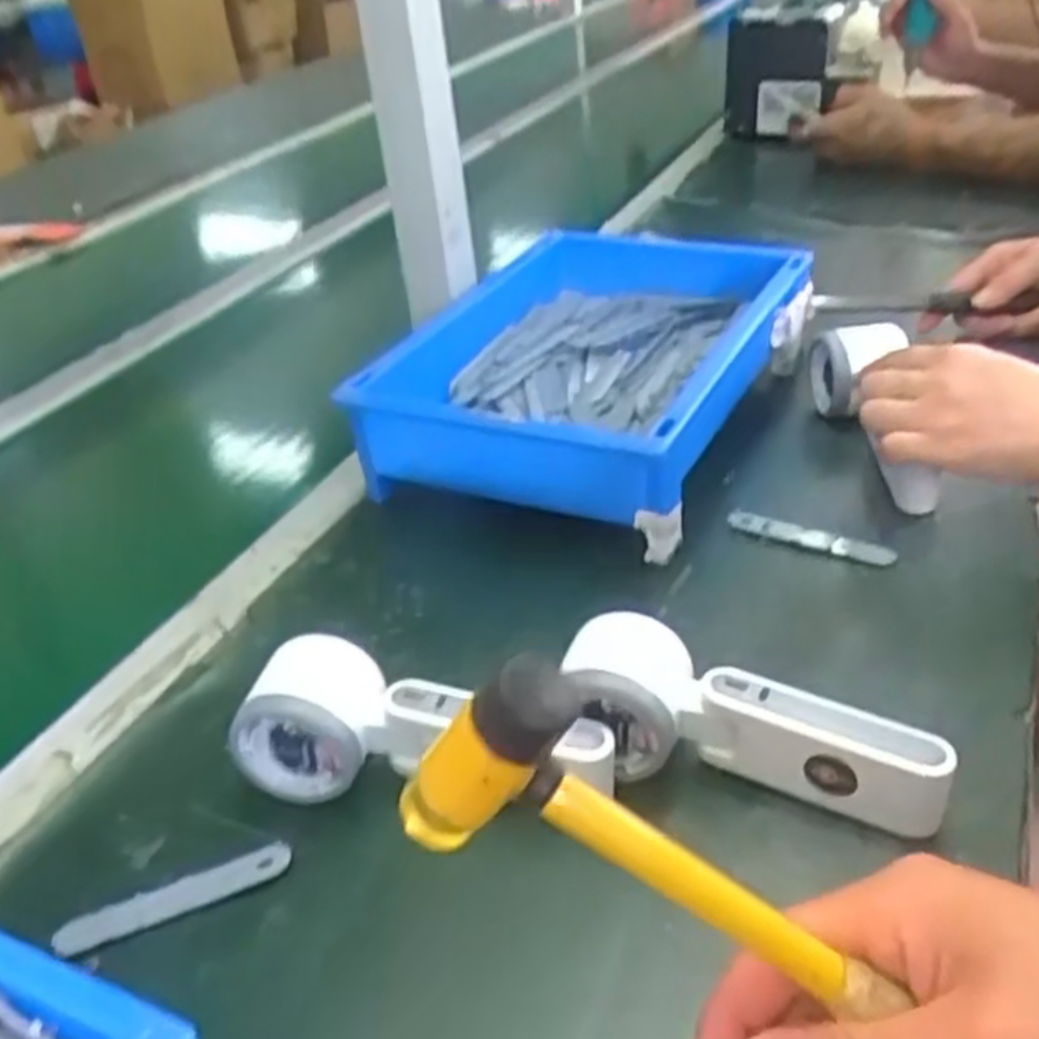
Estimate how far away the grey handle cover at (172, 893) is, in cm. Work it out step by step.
Edges: (51, 946), (293, 853)
Real size ≈ 10.8 cm
Size in the image = √((293 - 51)² + (946 - 853)²) = 259 px
Focal length ≈ 1050 px
Depth = focal length × real size / size in the image = 1050 × 10.8 / 259 = 43.8 cm
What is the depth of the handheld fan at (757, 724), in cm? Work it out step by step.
Edges: (560, 667), (940, 827)
Real size ≈ 17.9 cm
Size in the image = √((940 - 560)² + (827 - 667)²) = 412 px
Depth = focal length × real size / size in the image = 1050 × 17.9 / 412 = 45.6 cm
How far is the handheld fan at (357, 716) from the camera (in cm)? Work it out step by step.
Edges: (227, 730), (611, 730)
Real size ≈ 17.2 cm
Size in the image = 611 - 227 = 384 px
Depth = focal length × real size / size in the image = 1050 × 17.2 / 384 = 47.0 cm
